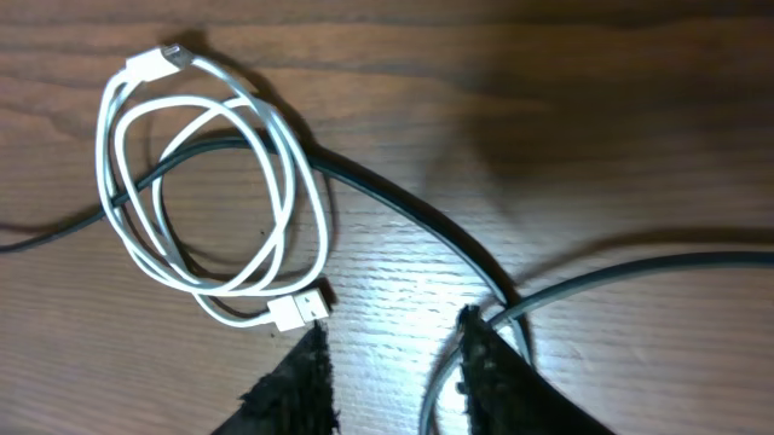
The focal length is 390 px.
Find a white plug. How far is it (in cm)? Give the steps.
Pixel: (299, 308)
Endpoints: (294, 294), (303, 326)
Apparent size = √((303 - 294)² + (326 - 294)²) = 33 px
Actual size ≈ 1.3 cm
Distance from the camera = focal length · actual size / apparent size = 390 · 1.3 / 33 = 15.4 cm
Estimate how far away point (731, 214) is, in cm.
11.0
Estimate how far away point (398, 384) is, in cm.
15.9
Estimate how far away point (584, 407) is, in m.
0.138
